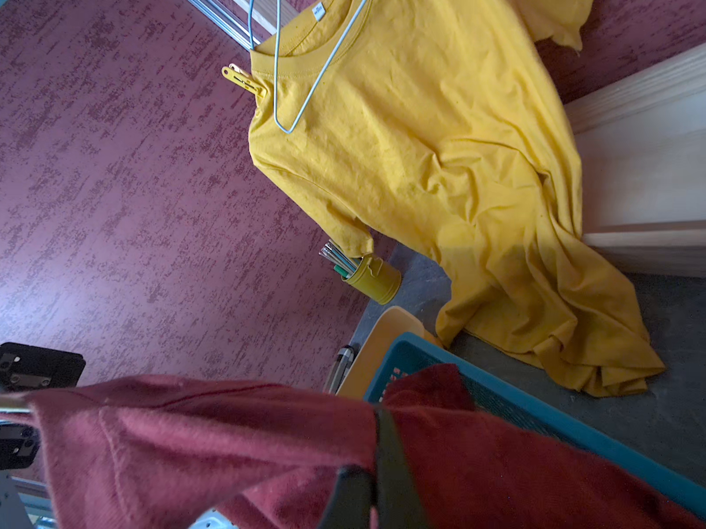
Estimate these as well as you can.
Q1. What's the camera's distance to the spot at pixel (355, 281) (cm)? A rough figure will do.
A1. approx. 69 cm

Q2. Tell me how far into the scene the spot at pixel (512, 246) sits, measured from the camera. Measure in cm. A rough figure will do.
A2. approx. 38 cm

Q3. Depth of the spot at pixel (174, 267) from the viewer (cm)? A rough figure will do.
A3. approx. 71 cm

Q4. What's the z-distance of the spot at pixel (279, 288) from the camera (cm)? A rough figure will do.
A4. approx. 80 cm

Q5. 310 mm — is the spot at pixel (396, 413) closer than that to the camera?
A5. yep

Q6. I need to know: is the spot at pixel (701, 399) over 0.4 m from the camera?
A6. nope

